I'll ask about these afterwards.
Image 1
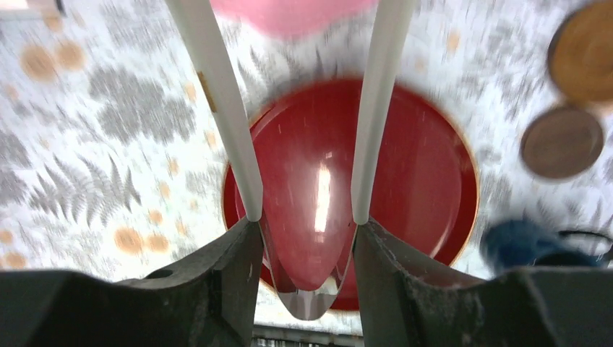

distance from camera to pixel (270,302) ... 45 cm
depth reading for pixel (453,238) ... 39 cm
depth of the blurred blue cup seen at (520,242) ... 35 cm
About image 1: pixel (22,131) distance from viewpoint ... 38 cm
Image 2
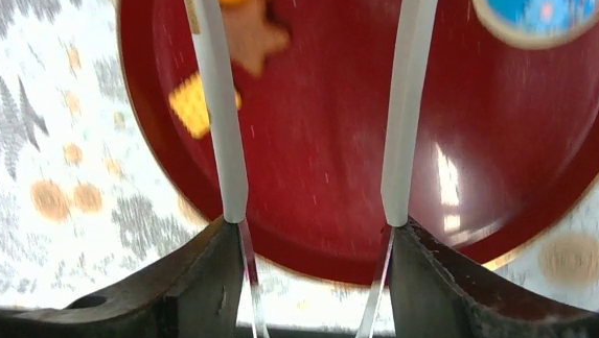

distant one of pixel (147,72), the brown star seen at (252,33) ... pixel (147,72)
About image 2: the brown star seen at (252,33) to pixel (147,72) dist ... 9 cm
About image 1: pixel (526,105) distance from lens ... 35 cm
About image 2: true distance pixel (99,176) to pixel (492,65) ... 30 cm
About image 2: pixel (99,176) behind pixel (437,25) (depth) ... 12 cm
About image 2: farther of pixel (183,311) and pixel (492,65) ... pixel (492,65)
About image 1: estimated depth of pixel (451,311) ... 5 cm
